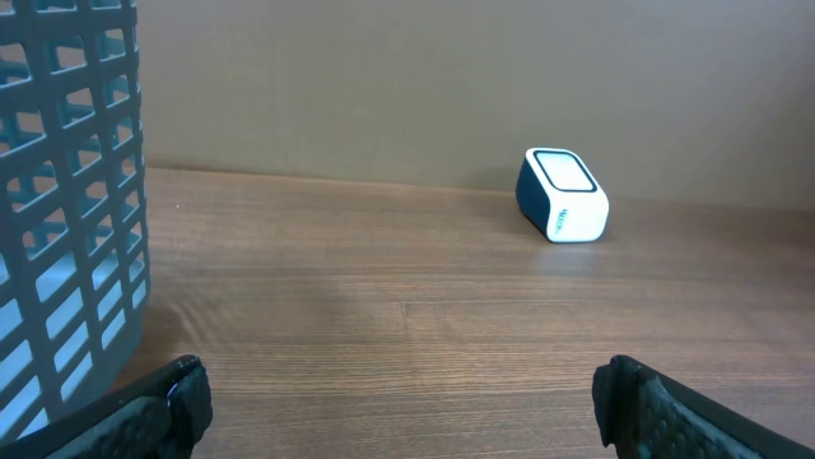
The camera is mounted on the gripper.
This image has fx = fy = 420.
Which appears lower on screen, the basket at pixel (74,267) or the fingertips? the fingertips
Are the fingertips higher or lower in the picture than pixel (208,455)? higher
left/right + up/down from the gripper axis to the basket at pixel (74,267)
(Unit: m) left by 0.167 metres, down by 0.034 metres
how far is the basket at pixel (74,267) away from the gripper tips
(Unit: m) 0.199 metres
